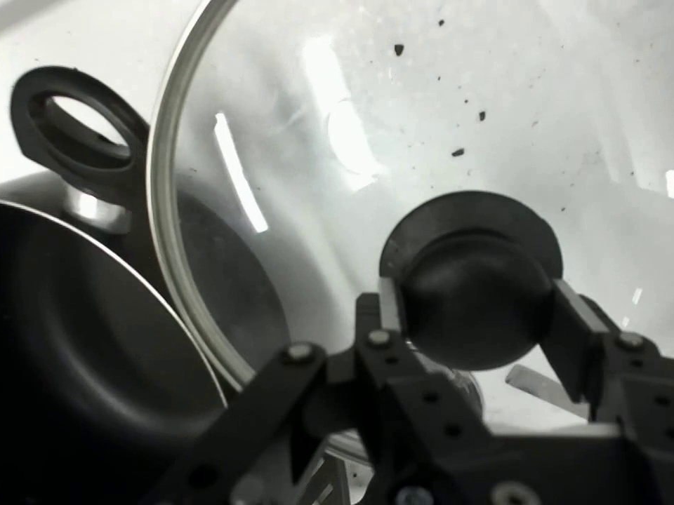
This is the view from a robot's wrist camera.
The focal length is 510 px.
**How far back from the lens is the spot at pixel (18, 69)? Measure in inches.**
Around 14.9 in

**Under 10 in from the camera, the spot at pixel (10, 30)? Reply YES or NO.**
NO

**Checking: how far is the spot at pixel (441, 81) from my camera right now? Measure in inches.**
Around 11.2 in

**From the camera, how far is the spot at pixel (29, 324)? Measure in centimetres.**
Around 42.0 cm

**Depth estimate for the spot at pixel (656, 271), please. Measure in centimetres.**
Around 29.1 cm

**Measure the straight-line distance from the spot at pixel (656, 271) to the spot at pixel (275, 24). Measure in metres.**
Around 0.267 m

